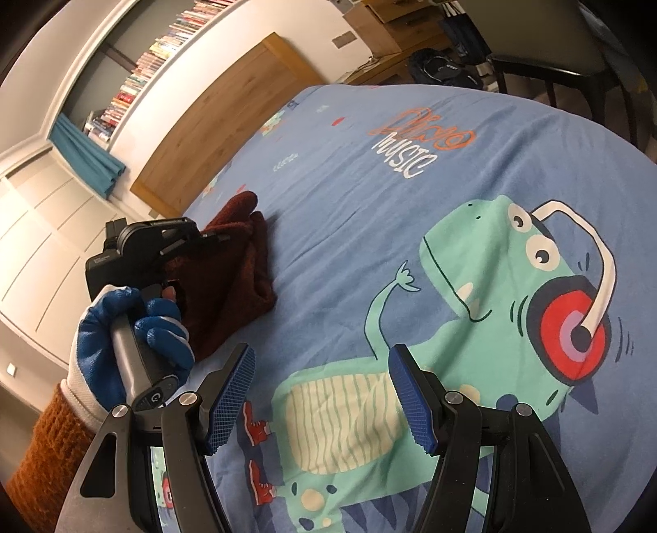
Operator: what is distance of point (168, 312) to the camera
Use centimetres. Return JSON.
Robot: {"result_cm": 17.1}
Operator: what is distance of point (419, 397) to the camera
Use centimetres. Return JSON.
Robot: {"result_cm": 7.7}
Operator: what is distance of point (261, 90) to the camera
Use centimetres. Return JSON.
Robot: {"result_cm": 126.2}
Operator: what is distance of point (309, 278) to the camera
Use centimetres. Return JSON.
Robot: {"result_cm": 26.4}
Operator: what is distance of the wooden headboard @ (230, 119) to the camera
Use centimetres. Return JSON.
Robot: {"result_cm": 134.2}
Operator: what is distance of point (206, 422) to the camera
Use centimetres. Return JSON.
Robot: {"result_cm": 6.5}
Operator: Is it point (349, 158) or point (302, 305) that's farther from the camera? Return JSON.
Robot: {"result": "point (349, 158)"}
